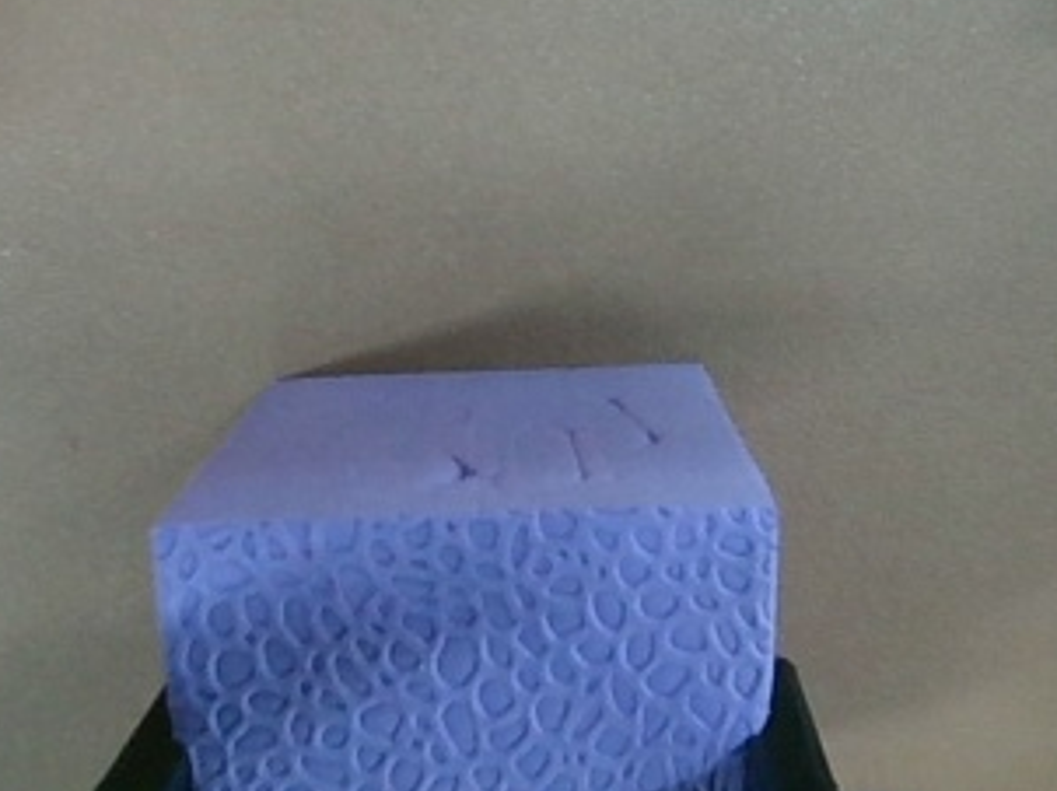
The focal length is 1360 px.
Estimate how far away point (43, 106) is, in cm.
18.3
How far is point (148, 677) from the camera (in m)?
0.192
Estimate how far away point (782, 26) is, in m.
0.184
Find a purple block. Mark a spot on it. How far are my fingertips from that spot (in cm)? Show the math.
Where the fingertips would meet: pixel (482, 722), depth ≈ 16.4 cm
Purple block: pixel (467, 607), depth ≈ 13.3 cm
Ahead = object depth − fingertip depth = 13.3 − 16.4 = -3.1 cm
Right of the fingertips ≈ 0.1 cm
Down from the fingertips ≈ -2.3 cm
Total distance = √(ahead² + right² + down²) = √((-3.1)² + 0.1² + (-2.3)²) = 3.9 cm
